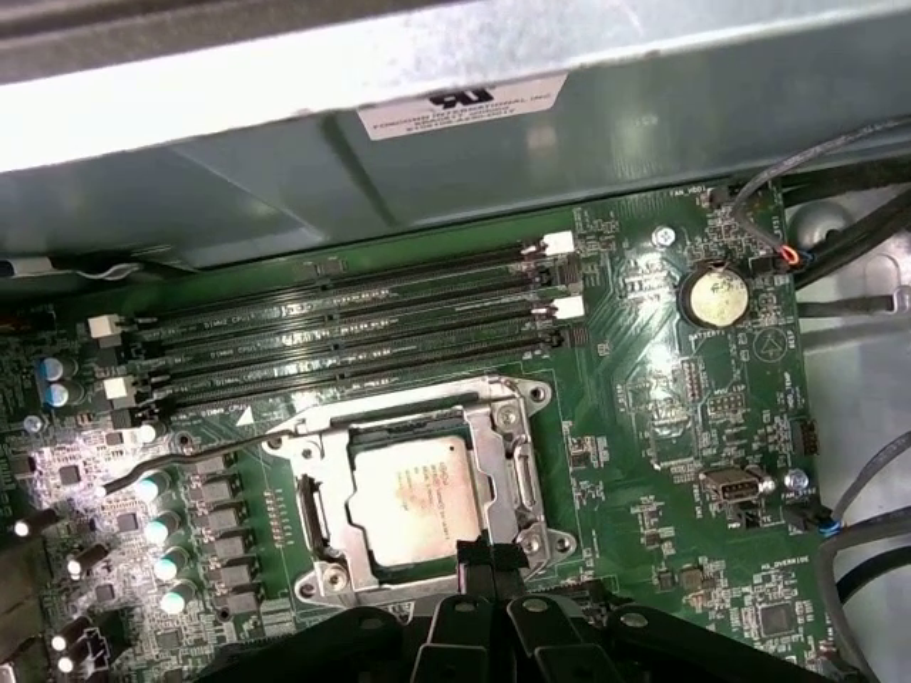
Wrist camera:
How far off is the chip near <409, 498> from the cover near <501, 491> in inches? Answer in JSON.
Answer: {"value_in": 1.3}
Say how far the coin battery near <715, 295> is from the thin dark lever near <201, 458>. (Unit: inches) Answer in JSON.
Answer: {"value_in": 7.0}
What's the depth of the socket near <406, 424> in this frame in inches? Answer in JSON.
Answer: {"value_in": 7.7}
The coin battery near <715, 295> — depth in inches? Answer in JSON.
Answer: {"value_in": 7.5}
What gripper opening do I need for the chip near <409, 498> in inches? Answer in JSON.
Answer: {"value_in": 1.7}
